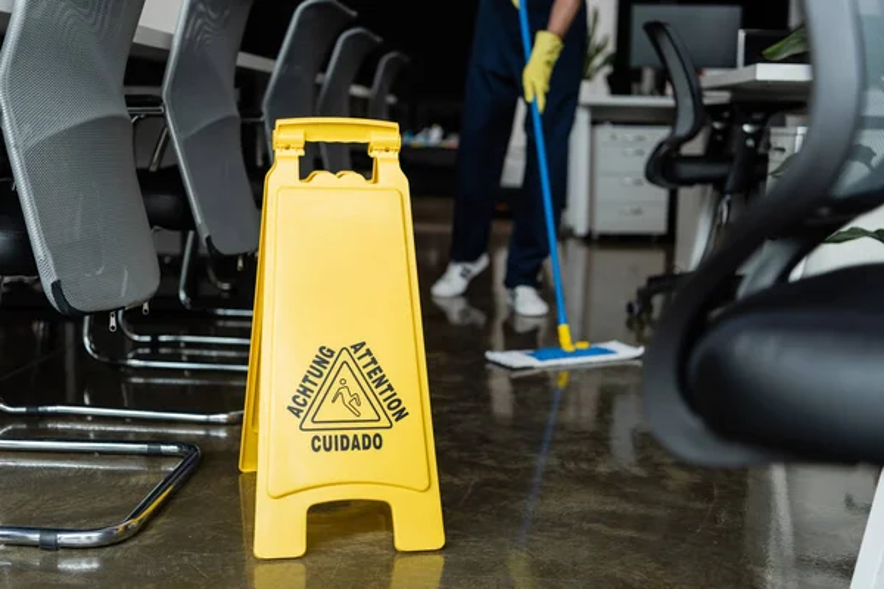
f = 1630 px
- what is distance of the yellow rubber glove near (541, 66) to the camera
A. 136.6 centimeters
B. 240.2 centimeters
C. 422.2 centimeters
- C. 422.2 centimeters
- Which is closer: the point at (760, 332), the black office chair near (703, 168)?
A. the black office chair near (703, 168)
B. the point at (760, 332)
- B. the point at (760, 332)
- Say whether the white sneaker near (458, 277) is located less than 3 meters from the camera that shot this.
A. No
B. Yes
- A. No
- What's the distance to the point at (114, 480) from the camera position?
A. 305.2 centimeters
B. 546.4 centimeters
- A. 305.2 centimeters
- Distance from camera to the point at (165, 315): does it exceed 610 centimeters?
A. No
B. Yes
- A. No
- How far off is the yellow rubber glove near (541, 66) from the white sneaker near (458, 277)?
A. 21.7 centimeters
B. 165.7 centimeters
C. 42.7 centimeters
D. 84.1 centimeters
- D. 84.1 centimeters
